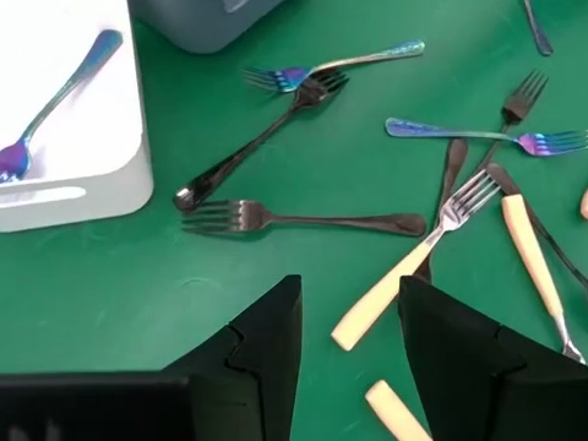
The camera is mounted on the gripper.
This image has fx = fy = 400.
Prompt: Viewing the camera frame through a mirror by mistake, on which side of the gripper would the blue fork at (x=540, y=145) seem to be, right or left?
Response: left

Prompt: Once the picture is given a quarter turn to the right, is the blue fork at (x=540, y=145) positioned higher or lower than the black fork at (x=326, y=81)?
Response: lower

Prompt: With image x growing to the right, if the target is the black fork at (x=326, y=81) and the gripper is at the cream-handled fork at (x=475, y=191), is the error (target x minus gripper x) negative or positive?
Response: negative

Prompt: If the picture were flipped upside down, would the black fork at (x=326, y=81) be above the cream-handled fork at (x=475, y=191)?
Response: no

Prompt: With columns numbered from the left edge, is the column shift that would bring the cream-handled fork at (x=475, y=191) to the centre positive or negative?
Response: negative

